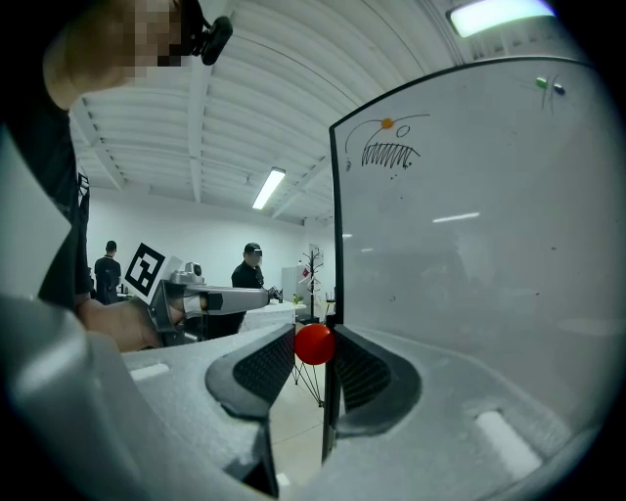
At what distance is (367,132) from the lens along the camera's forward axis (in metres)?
0.32

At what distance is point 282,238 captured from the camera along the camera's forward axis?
3798 millimetres

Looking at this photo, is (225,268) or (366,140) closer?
(366,140)

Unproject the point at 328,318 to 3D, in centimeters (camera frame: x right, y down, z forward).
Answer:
(3.4, 15.8, 31.9)

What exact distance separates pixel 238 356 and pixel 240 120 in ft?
7.05

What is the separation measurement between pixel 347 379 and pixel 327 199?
3.23 m

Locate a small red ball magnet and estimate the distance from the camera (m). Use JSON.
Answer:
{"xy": [315, 343], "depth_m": 0.097}

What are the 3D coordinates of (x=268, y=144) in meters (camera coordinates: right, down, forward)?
(-0.600, -1.413, 1.691)

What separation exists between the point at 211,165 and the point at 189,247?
1758 millimetres

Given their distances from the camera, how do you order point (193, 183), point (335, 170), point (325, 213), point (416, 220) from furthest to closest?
point (325, 213), point (193, 183), point (335, 170), point (416, 220)

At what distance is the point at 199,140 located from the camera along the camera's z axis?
1371 millimetres

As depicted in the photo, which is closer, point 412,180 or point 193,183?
point 412,180

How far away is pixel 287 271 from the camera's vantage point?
10.878ft

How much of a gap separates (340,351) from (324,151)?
228.7 cm

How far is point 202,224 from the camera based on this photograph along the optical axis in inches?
110.51

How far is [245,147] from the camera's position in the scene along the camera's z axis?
1.69 metres

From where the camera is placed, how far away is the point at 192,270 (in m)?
0.19

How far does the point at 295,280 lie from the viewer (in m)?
2.96
